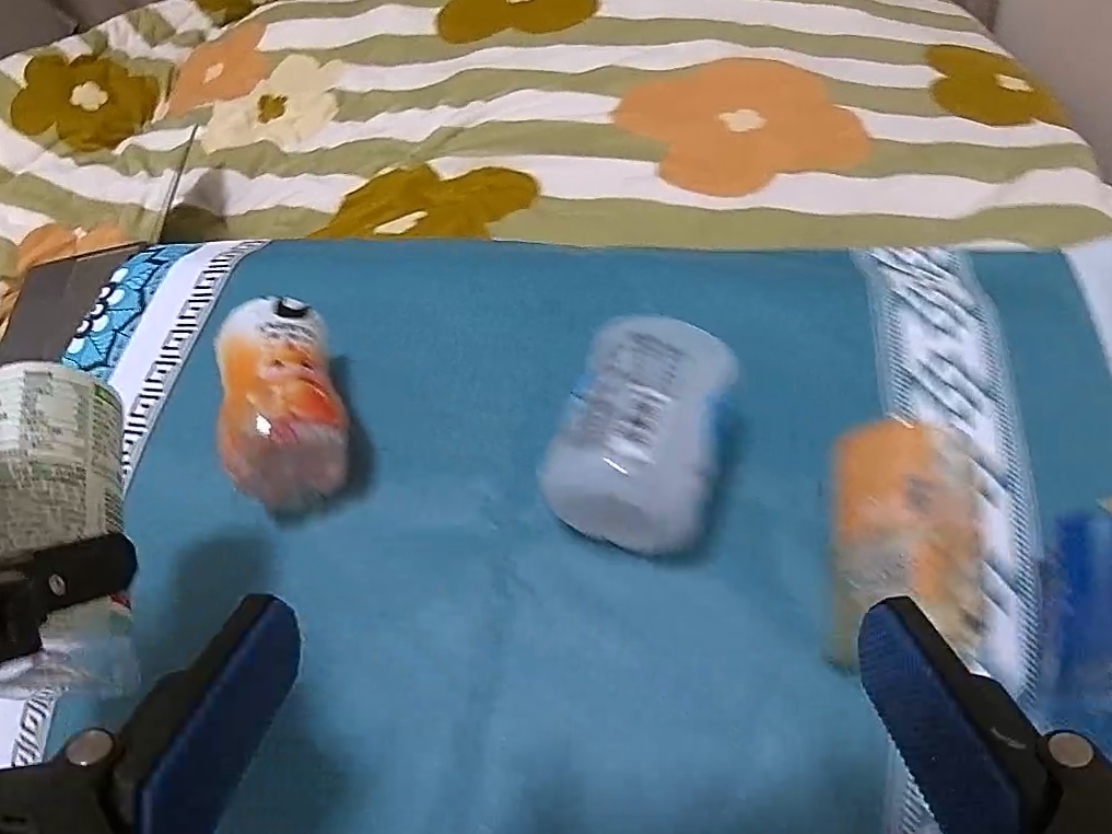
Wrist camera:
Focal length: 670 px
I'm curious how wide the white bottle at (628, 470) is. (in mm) 58
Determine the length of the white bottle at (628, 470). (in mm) 90
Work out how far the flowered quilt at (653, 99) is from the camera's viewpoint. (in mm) 747
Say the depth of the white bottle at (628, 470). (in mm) 227
